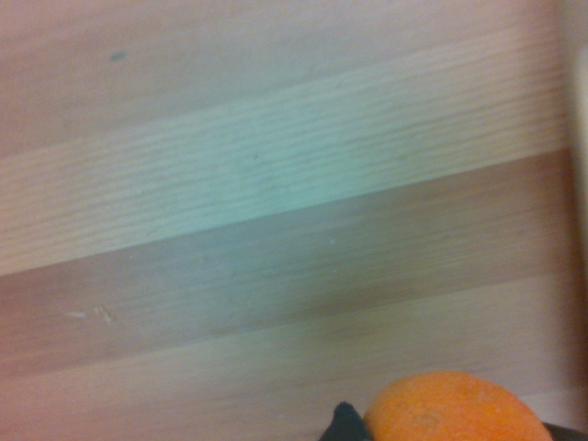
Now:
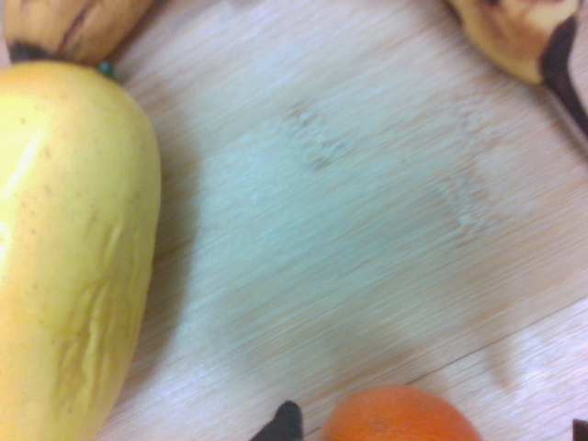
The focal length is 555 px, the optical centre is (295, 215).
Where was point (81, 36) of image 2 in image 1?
out of view
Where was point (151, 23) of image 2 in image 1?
out of view
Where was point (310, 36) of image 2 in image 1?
out of view
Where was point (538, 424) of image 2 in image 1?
out of view
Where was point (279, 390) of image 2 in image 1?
out of view
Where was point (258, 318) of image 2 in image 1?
out of view
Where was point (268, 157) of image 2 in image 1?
out of view
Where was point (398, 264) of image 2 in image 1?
out of view
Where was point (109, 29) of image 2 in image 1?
out of view
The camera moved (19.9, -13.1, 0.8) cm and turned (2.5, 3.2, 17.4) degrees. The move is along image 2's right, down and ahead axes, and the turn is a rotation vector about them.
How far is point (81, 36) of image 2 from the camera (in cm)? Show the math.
Match in image 1: out of view, so can't triangulate
Depth ≈ 15.7 cm
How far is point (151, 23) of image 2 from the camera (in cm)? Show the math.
Match in image 1: out of view, so can't triangulate
Depth ≈ 17.9 cm
